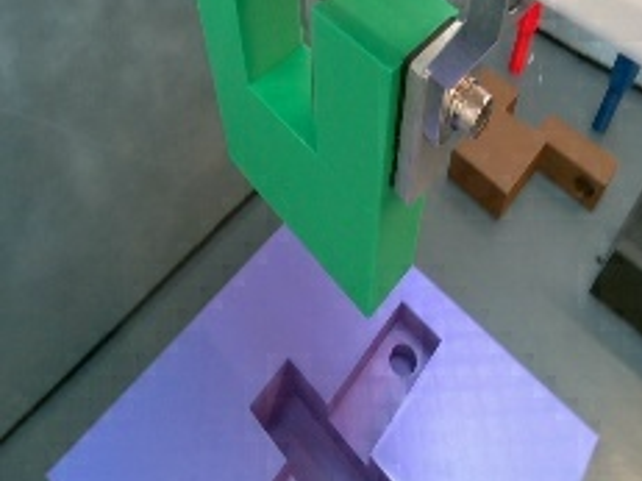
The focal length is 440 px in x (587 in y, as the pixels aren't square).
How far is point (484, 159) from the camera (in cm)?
39.9
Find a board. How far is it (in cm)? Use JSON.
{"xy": [195, 449], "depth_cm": 25.4}
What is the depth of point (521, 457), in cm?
25.2
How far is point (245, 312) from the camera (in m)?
0.297
